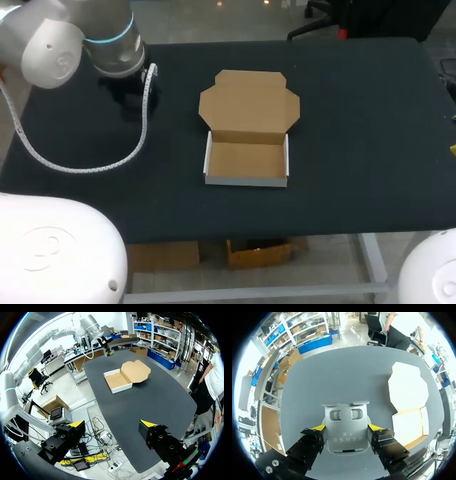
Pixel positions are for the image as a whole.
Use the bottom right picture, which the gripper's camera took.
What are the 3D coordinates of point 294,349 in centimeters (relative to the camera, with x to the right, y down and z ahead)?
(-125.2, -116.0, 110.3)

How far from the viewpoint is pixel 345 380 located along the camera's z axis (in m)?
0.294

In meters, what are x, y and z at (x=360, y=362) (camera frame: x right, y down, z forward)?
(0.065, -0.181, 0.329)

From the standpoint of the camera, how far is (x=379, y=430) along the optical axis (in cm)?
8.0

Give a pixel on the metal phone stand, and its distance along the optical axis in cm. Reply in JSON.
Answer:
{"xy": [345, 434], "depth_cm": 9.7}

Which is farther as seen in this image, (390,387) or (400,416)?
(400,416)

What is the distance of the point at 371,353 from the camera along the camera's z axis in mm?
351

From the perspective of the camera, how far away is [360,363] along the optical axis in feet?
1.065

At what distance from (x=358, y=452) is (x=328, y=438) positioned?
0.054m

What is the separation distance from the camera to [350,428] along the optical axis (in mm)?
99

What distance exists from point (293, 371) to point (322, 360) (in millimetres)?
205

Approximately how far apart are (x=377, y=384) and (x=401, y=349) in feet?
3.875

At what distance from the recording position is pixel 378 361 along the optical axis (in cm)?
32.8

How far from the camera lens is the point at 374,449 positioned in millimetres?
69

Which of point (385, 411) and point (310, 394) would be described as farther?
point (310, 394)

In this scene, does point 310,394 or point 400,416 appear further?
point 310,394

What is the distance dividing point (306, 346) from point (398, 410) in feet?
7.838

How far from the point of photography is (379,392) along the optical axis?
0.269m
